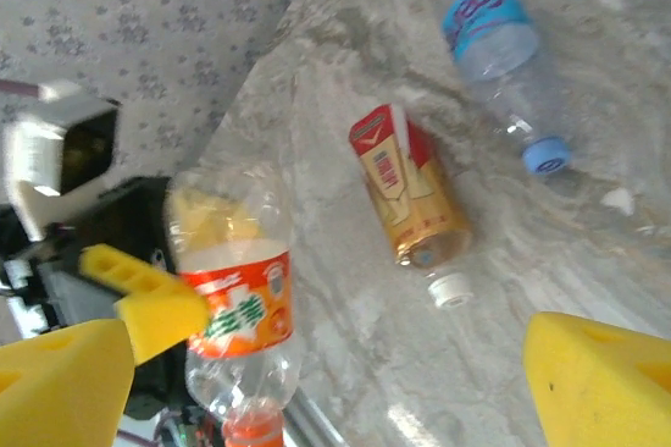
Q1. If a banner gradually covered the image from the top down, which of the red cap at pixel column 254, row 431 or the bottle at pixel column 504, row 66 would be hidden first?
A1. the bottle

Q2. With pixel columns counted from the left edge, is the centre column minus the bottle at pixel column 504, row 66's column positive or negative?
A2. negative

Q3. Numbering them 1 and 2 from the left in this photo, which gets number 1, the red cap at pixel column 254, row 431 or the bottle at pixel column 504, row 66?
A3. the red cap

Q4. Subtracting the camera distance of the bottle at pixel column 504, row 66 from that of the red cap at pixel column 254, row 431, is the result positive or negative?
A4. negative

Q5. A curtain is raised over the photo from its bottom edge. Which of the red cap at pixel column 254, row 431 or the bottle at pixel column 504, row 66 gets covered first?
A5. the red cap

